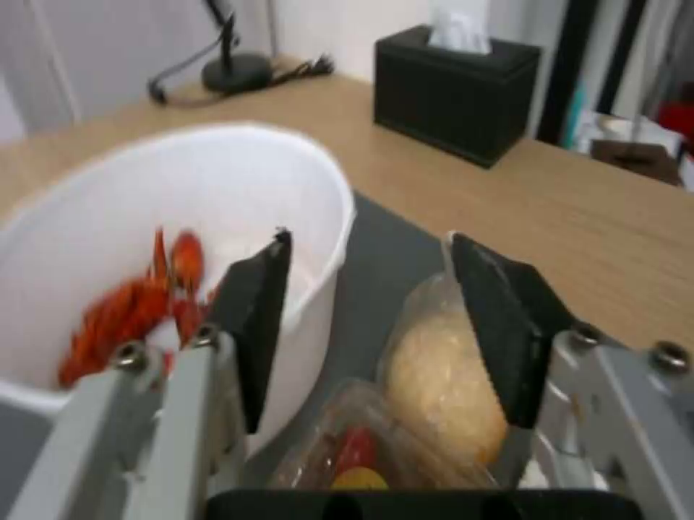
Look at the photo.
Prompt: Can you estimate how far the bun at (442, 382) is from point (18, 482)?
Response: 10.7 in

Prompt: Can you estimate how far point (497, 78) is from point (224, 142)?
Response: 12.4 in

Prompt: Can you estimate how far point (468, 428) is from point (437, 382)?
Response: 1.0 in

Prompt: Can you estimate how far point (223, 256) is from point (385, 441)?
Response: 8.4 in

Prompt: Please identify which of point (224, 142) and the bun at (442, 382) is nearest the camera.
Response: the bun at (442, 382)

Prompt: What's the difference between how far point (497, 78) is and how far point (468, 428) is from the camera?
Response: 8.6 in

